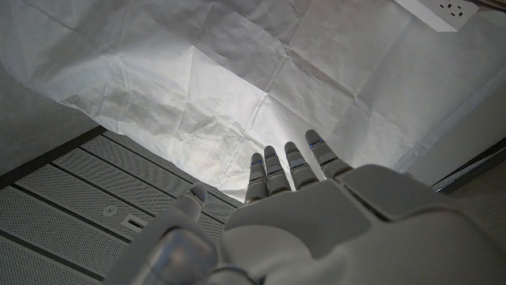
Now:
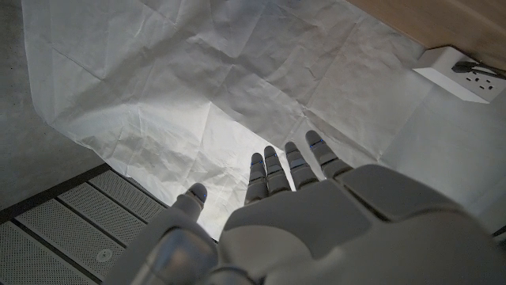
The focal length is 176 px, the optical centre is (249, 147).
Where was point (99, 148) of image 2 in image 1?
[85, 107]
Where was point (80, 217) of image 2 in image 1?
[79, 179]
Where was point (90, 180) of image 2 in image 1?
[83, 146]
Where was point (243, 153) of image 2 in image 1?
[230, 101]
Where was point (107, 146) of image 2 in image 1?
[93, 104]
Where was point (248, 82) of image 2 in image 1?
[230, 22]
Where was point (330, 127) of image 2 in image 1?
[311, 66]
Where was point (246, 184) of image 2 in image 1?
[235, 131]
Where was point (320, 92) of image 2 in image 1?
[302, 29]
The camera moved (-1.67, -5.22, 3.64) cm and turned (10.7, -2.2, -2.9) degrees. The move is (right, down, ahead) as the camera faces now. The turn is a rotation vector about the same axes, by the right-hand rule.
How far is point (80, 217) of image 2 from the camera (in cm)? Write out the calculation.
In image 1: (79, 179)
Lens distortion: small, but non-square pixels can throw off triangulation
Estimated depth ≈ 114.1 cm
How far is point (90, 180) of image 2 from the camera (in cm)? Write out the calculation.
In image 1: (83, 146)
Lens distortion: small
With the camera's turn undone = (83, 146) rotated by (-10.7, 2.2, 2.9) degrees = (93, 171)
Disparity in y = 171 - 180 = -9 px, too small to triangulate
Estimated depth ≈ 134.5 cm
